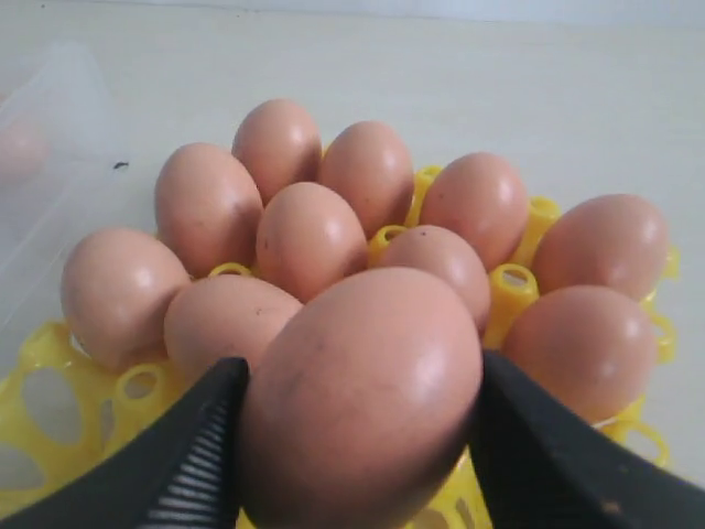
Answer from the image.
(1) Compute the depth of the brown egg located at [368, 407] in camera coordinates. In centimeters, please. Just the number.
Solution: 8.3
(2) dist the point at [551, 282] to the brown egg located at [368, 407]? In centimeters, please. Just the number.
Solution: 14.1
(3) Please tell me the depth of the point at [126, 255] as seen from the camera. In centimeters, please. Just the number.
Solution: 18.2
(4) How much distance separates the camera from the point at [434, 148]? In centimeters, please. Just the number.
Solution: 34.4
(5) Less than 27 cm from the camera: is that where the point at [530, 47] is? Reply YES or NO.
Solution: NO
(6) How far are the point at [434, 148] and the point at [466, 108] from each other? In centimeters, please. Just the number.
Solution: 5.1
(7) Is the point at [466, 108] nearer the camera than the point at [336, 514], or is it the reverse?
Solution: point at [336, 514]
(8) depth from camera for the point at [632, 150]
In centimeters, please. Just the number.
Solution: 34.0
